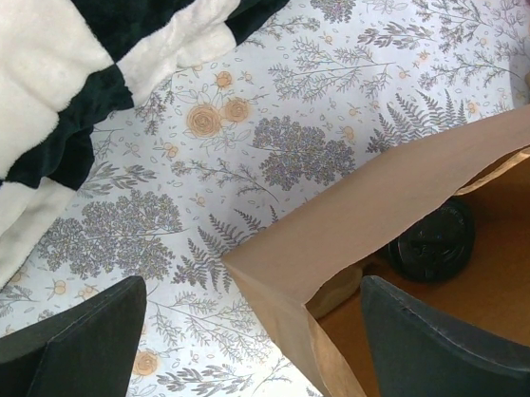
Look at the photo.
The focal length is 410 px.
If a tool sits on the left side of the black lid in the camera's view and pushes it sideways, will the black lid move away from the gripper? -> Yes
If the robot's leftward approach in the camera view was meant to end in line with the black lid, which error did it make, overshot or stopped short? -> Overshot
